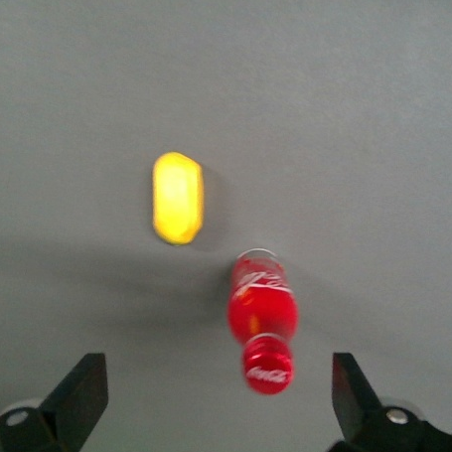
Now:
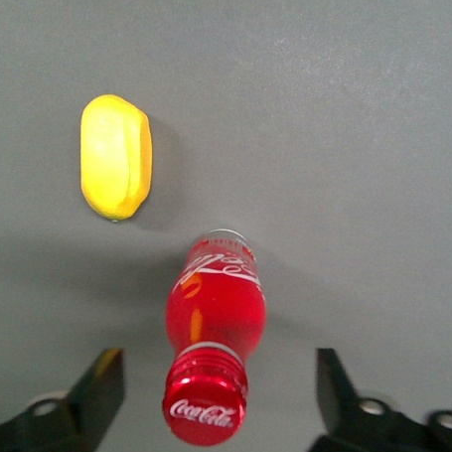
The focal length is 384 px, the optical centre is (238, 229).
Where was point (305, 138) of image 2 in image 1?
[321, 176]
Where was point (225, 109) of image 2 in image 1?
[258, 157]
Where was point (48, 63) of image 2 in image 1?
[124, 126]
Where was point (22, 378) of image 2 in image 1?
hidden
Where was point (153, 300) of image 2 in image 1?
[204, 304]
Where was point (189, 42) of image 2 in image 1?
[230, 107]
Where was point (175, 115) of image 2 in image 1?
[220, 162]
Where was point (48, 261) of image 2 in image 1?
[123, 276]
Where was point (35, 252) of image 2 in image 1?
[114, 269]
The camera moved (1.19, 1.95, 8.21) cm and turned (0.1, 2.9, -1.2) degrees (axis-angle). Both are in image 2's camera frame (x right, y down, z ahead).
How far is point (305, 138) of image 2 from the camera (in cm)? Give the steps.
Match in image 1: (321, 176)
Lens distortion: small
Without the rotation = (321, 176) rotated by (-0.1, -2.9, 1.2) degrees = (302, 179)
Disparity in y = 179 − 138 = 41 px
Pixels from centre = 179 − 229 = -50 px
Depth = (focal length × move down − pixels from centre × move ahead) ÷ disparity = (384 × 1.95 − (-50) × 8.21) ÷ 41 = (748.8 − (-410.5)) ÷ 41 = 1159.3 ÷ 41 = 28.3 cm
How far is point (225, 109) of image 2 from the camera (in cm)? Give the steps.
Match in image 1: (258, 157)
Lens distortion: small
Without the rotation = (258, 157) rotated by (-0.1, -2.9, 1.2) degrees = (240, 158)
Disparity in y = 158 − 109 = 49 px
Pixels from centre = 158 − 229 = -71 px
Depth = (focal length × move down − pixels from centre × move ahead) ÷ disparity = (384 × 1.95 − (-71) × 8.21) ÷ 49 = (748.8 − (-582.91)) ÷ 49 = 1331.71 ÷ 49 = 27.2 cm
